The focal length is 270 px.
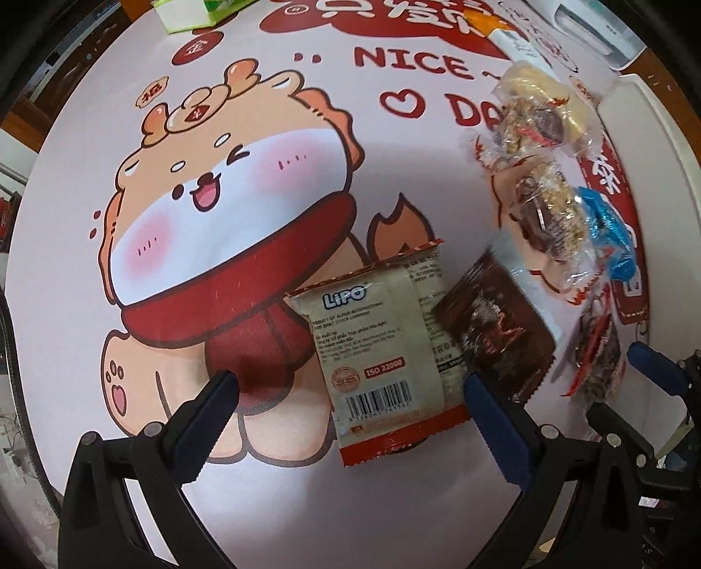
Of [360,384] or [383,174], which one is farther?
[383,174]

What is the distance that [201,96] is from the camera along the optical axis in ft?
0.441

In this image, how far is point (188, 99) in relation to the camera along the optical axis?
0.441ft

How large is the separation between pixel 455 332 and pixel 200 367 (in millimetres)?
121

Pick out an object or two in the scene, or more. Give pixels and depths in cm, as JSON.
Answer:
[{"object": "Lipo packet", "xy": [386, 350], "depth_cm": 10.5}, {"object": "cartoon tablecloth", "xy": [219, 197], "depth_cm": 12.7}, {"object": "brown wrapper", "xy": [495, 333], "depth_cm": 10.2}]

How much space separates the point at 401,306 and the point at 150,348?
0.440ft

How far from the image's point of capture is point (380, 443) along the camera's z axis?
10.5 centimetres

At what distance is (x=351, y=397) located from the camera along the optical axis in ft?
0.344

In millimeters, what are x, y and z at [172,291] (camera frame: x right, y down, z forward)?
(-94, -3, 121)

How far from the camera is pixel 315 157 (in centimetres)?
13.0

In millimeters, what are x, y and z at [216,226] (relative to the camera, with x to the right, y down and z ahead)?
(-69, -36, 125)

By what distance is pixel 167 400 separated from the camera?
0.116m

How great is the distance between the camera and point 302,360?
4.72 inches

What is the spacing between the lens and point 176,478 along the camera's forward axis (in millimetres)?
53

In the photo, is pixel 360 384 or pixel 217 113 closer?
pixel 360 384

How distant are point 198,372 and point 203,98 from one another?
0.608 feet

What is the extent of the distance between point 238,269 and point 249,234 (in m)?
0.018
